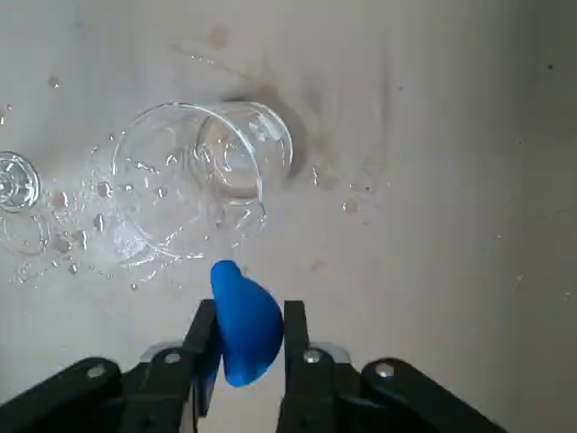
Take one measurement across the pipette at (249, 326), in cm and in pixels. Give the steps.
Real size ≈ 3.5 cm
Edges: (243, 275), (257, 379)
Size in the image = √((257 − 243)² + (379 − 275)²) = 105 px
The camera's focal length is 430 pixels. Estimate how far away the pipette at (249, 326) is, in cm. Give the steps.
Depth = focal length × real size / size in the image = 430 × 3.5 / 105 = 14.3 cm
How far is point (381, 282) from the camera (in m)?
0.36
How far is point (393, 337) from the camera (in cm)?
36.5
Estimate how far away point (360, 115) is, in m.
0.33
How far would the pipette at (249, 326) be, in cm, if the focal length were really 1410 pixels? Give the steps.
Depth = focal length × real size / size in the image = 1410 × 3.5 / 105 = 47.0 cm
